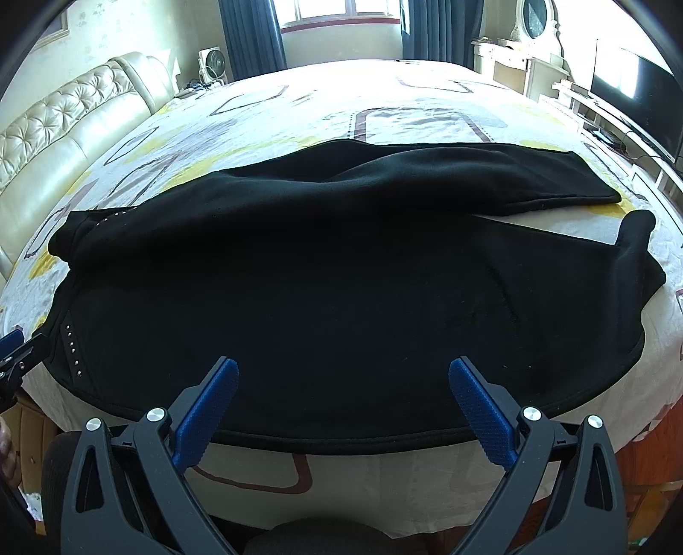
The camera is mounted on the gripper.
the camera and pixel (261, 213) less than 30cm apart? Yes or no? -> yes
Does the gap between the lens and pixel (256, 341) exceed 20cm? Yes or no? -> no
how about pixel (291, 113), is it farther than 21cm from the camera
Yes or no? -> yes
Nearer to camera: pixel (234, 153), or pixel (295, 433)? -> pixel (295, 433)
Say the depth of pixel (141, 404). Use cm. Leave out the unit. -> 12.6
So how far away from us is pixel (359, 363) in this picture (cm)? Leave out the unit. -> 13.8
